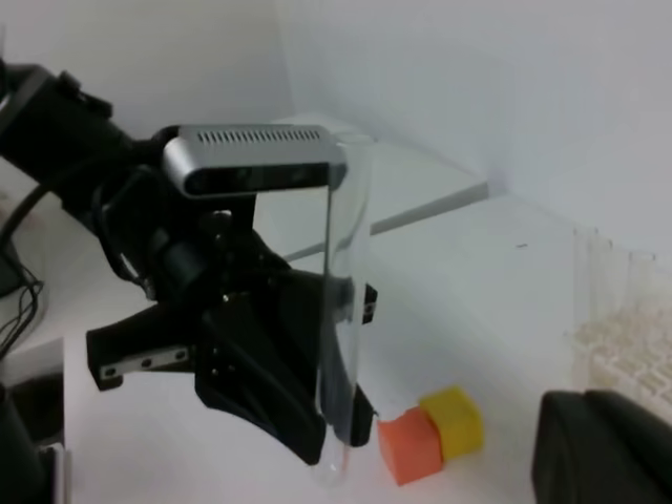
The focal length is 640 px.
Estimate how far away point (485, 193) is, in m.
0.938
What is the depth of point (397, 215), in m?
0.899
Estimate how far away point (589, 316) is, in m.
0.617
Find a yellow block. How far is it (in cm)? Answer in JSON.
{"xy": [454, 421], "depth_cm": 46.6}
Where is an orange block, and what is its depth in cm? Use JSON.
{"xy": [408, 446], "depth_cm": 45.8}
